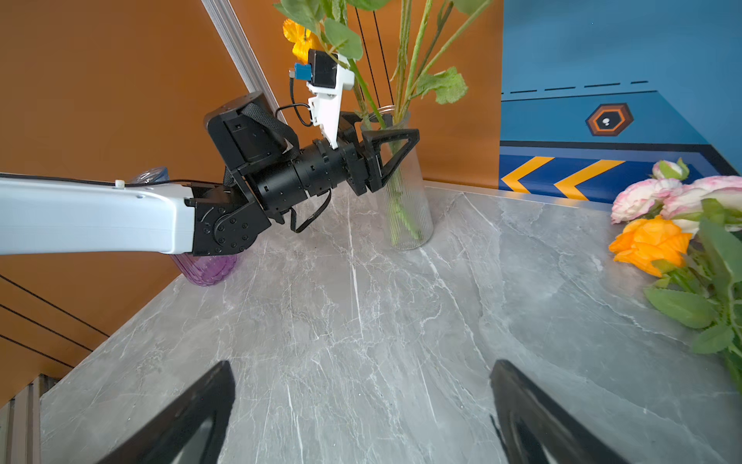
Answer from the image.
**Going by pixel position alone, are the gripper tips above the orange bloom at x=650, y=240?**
no

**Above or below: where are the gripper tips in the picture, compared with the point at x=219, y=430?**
above

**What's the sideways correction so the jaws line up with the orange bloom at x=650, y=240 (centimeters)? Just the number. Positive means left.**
-32.2

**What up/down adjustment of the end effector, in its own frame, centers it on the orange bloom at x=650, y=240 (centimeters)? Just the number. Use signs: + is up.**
-5.7

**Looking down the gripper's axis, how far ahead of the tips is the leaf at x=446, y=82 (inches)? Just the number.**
9.6

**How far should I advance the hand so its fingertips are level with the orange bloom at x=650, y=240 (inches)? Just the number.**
7.2

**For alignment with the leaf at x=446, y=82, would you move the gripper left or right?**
right

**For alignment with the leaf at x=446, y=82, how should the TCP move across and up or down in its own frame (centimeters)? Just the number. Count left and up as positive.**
(-9.3, 8.9)

